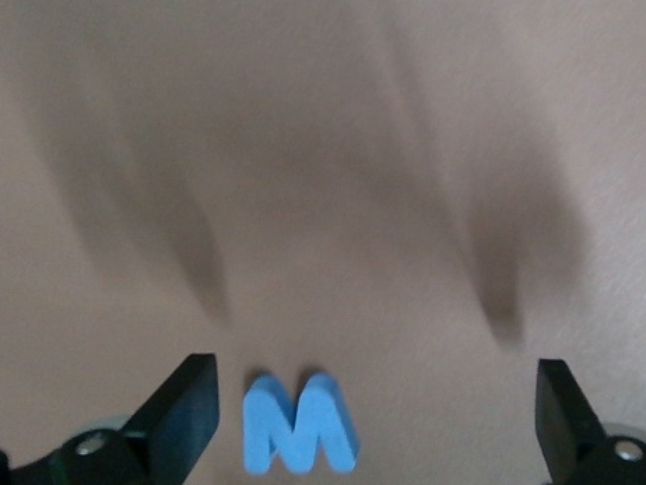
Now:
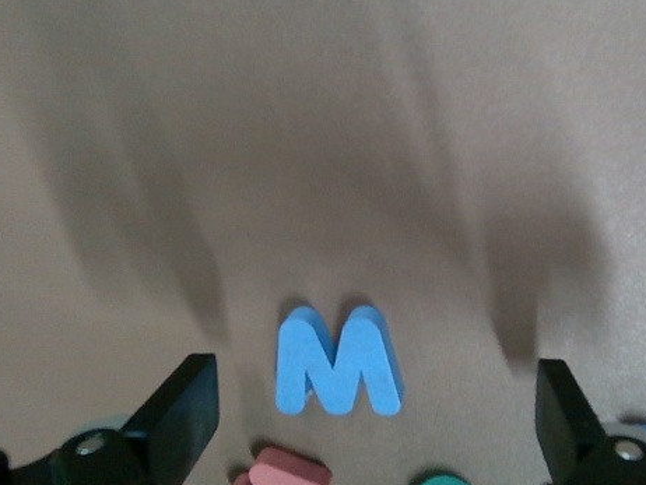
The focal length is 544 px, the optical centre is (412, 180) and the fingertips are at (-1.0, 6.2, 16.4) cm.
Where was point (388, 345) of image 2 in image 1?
[341, 408]
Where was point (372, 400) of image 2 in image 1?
[330, 459]
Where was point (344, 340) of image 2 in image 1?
[301, 408]
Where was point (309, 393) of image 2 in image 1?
[273, 454]
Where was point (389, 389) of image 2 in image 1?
[344, 448]
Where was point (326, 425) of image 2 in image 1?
[290, 481]
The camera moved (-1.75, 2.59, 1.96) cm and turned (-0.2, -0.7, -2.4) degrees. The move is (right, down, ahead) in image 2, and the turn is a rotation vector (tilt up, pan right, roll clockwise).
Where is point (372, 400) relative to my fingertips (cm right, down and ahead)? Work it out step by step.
Same point in image 1: (330, 459)
Lens distortion: small
Corrected for the turn = (330, 459) rotated by (0.2, 0.7, 2.4) degrees = (325, 453)
Shift in y = 453 - 400 = 53 px
Pixels from centre = 453 - 180 = 273 px
Depth = (focal length · move down - pixels from centre · move ahead) / shift = (544 · 2.59 - 273 · 1.96) / 53 = (1408.96 - 535.08) / 53 = 873.88 / 53 = 16.5 cm
Right of the camera = (x - centre x) · depth / focal length = (372 - 412) · 16.5 / 544 = -1.2 cm
Down from the camera = (y - centre y) · depth / focal length = (400 - 180) · 16.5 / 544 = 6.7 cm
From the fingertips = (right, down, depth) - fingertips = (-1.2, 6.7, 16.5) - (-1.0, 6.2, 16.4) = (-0.2, 0.5, 0.1) cm
Between the fingers? yes
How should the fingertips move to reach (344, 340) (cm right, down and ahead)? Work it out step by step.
Same point in image 1: (301, 408)
Lens distortion: small
Corrected for the turn = (301, 408) rotated by (0.2, 0.7, 2.4) degrees = (299, 401)
Shift in y = 401 - 340 = 61 px
Pixels from centre = 401 - 180 = 221 px
Depth = (focal length · move down - pixels from centre · move ahead) / shift = (544 · 2.59 - 221 · 1.96) / 61 = (1408.96 - 433.16) / 61 = 975.8 / 61 = 16.0 cm
Right of the camera = (x - centre x) · depth / focal length = (344 - 412) · 16.0 / 544 = -2.0 cm
Down from the camera = (y - centre y) · depth / focal length = (340 - 180) · 16.0 / 544 = 4.7 cm
From the fingertips = (right, down, depth) - fingertips = (-2.0, 4.7, 16.0) - (-1.0, 6.2, 16.4) = (-1.0, -1.5, -0.4) cm
Between the fingers? maybe
